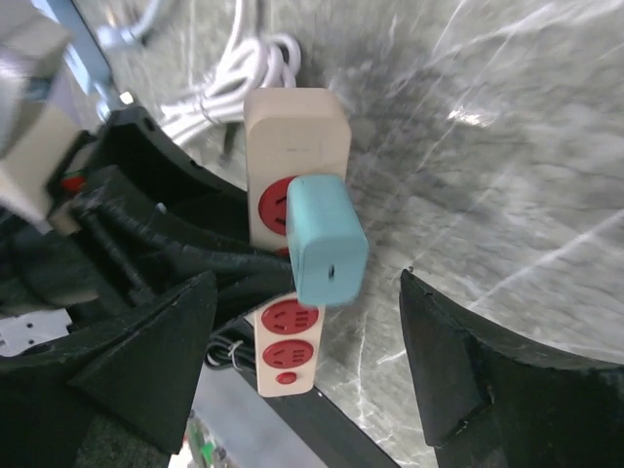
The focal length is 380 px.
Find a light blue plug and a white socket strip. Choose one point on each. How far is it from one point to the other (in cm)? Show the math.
Light blue plug: at (328, 244), depth ~ 14.6 cm
White socket strip: at (297, 131), depth ~ 16.1 cm
Offset across the image ~ 4.9 cm
Depth offset = 16.1 - 14.6 = 1.5 cm
Straight-line distance = sqrt(offset across the image**2 + depth offset**2) = sqrt(4.9**2 + 1.5**2) = 5.1 cm
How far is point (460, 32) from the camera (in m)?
0.163
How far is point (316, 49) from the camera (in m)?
0.221
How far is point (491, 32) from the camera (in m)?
0.155
